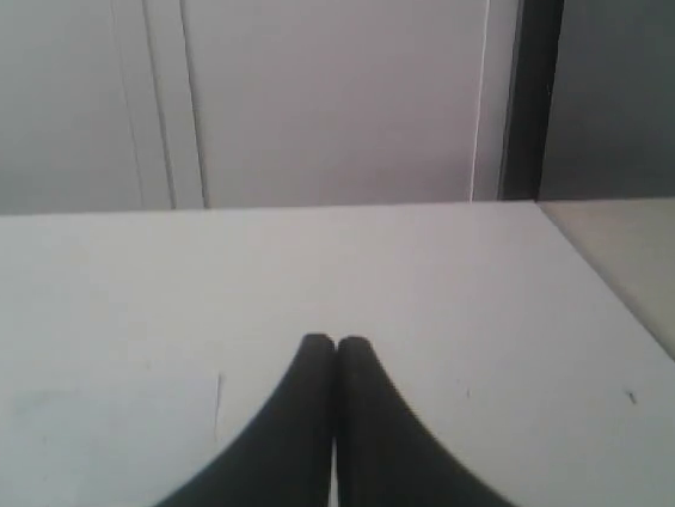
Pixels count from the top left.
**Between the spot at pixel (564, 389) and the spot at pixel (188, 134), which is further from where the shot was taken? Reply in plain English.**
Given the spot at pixel (188, 134) and the spot at pixel (564, 389), the farther one from the lens is the spot at pixel (188, 134).

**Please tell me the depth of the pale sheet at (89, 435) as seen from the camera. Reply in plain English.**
The estimated depth of the pale sheet at (89, 435) from the camera is 39.5 cm.

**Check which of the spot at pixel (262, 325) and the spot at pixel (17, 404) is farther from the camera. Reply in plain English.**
Of the spot at pixel (262, 325) and the spot at pixel (17, 404), the one sitting further away is the spot at pixel (262, 325).

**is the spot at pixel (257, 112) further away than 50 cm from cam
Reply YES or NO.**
YES

